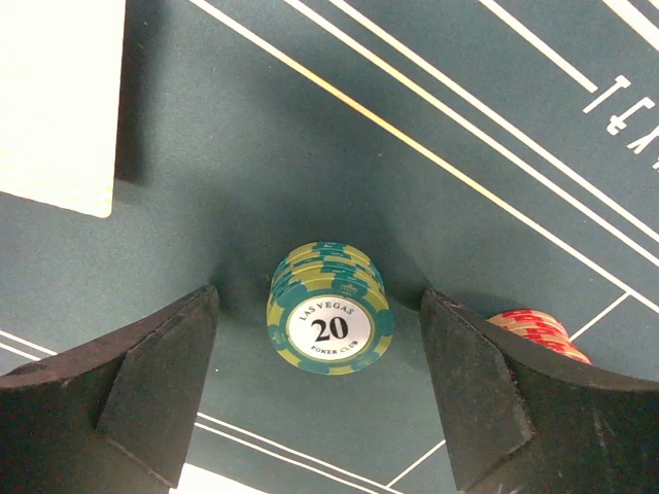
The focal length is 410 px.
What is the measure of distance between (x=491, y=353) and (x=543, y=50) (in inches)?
3.23

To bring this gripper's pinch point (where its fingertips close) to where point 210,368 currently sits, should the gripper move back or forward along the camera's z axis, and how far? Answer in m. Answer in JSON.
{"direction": "forward", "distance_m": 0.021}

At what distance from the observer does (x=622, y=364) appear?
16.4 cm

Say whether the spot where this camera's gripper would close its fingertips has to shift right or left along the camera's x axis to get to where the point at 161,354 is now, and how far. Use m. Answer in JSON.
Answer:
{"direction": "left", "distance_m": 0.036}

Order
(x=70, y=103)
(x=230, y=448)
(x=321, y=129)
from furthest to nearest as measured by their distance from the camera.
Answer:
1. (x=230, y=448)
2. (x=321, y=129)
3. (x=70, y=103)

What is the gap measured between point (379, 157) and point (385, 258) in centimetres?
3.6

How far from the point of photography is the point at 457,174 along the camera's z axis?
126 millimetres

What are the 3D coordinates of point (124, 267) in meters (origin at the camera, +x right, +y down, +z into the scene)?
(-0.074, 0.008, 0.146)

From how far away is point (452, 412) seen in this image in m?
0.111

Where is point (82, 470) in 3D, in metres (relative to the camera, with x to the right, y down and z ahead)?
(-0.042, 0.038, 0.068)

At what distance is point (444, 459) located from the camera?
0.198 metres

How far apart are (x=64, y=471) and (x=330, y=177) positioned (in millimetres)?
96

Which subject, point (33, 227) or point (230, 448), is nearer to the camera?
point (33, 227)

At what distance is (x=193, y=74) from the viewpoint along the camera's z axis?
0.114m

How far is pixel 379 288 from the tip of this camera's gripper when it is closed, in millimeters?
27

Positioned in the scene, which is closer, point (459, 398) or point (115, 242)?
point (459, 398)

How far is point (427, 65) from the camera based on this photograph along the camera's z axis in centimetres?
11.1

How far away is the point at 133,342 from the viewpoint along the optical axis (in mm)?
90

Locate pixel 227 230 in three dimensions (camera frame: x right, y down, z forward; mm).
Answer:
(-34, -5, 138)

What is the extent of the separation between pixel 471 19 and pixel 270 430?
18.1 cm

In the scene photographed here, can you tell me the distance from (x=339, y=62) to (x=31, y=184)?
0.092 meters

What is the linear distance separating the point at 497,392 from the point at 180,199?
4.21 inches

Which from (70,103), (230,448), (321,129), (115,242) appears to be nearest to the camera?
(70,103)

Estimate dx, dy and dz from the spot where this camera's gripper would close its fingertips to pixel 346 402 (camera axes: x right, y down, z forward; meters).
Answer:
(0.011, 0.051, 0.029)

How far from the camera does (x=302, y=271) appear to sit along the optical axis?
0.125m

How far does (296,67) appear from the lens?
4.41 inches

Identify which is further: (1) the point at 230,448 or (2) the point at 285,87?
(1) the point at 230,448
